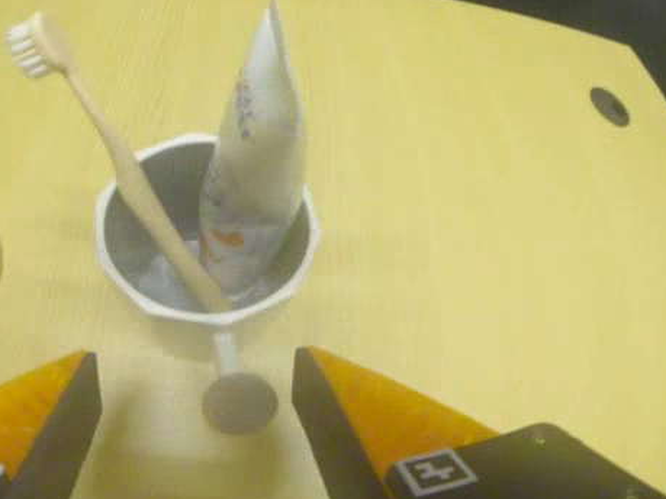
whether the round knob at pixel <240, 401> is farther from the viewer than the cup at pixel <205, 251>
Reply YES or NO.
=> NO.
